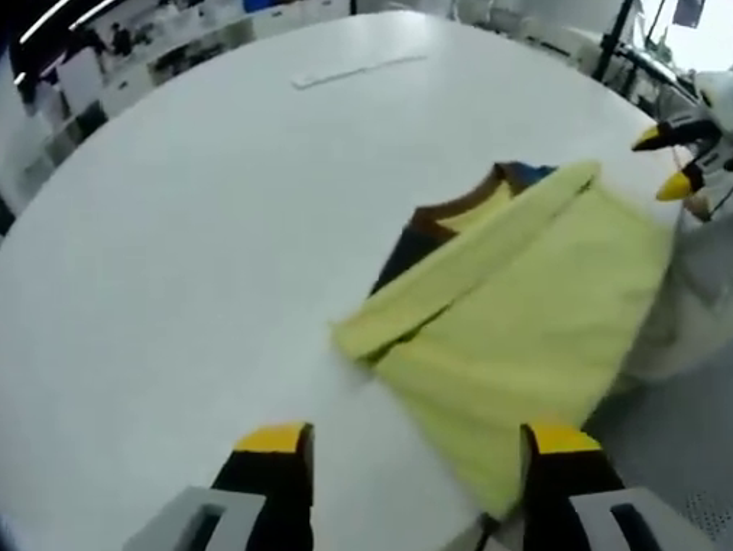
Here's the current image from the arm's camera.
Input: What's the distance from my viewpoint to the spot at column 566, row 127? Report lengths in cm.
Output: 36.7 cm
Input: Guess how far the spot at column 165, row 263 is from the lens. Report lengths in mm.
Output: 267 mm
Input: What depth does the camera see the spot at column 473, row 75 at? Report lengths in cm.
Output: 46.6 cm
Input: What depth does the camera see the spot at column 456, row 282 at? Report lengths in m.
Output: 0.222 m
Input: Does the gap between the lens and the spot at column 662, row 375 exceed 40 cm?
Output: no
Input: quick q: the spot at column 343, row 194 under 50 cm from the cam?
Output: yes
